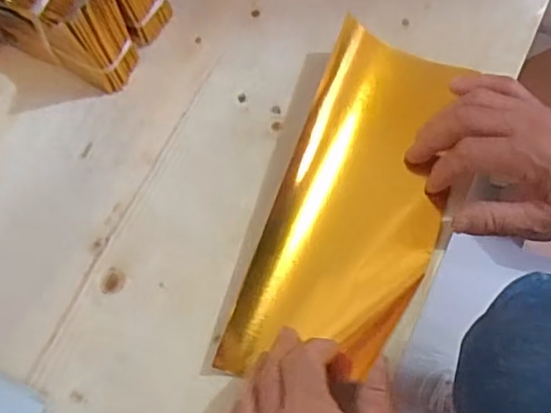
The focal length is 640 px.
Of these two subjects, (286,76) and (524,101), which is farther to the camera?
(286,76)

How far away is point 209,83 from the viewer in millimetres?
474

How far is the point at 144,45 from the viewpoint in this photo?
49.1cm

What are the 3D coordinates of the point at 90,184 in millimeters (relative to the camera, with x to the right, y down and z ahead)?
(-121, -14, 452)

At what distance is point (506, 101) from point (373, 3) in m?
0.148

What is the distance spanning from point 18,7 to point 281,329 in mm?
277

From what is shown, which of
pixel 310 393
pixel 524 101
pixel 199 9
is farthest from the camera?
pixel 199 9

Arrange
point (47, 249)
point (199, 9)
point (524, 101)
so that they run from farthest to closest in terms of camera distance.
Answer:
point (199, 9), point (47, 249), point (524, 101)

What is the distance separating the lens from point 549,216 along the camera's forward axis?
36.2 cm

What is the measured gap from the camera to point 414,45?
468 mm

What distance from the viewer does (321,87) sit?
0.447 meters

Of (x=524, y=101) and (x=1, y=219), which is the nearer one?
(x=524, y=101)

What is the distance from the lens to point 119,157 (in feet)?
1.495

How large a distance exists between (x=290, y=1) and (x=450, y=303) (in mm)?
450

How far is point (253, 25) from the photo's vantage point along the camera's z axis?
0.491 metres

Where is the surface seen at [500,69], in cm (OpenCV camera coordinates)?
(16.2, -9.9, 45.3)

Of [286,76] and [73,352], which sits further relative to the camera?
[286,76]

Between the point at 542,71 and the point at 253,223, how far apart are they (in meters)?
0.569

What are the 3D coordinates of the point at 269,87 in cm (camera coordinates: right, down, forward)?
(-0.3, -8.3, 46.3)

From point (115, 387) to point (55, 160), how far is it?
168 mm

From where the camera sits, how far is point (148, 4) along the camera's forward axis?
18.37 inches

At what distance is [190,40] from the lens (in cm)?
49.1

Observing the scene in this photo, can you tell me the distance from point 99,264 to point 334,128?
0.176m
